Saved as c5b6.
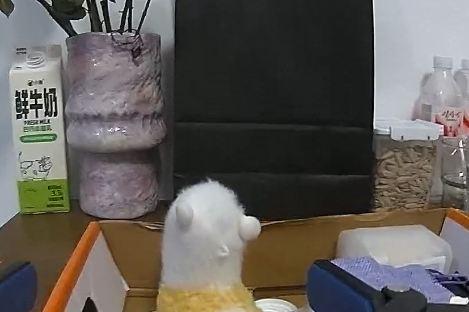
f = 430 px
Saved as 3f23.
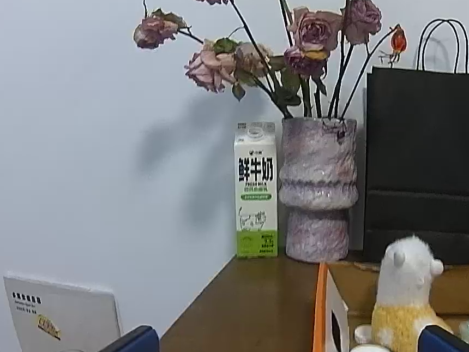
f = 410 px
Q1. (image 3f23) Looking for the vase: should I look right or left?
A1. Right

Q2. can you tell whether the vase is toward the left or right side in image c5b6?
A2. Left

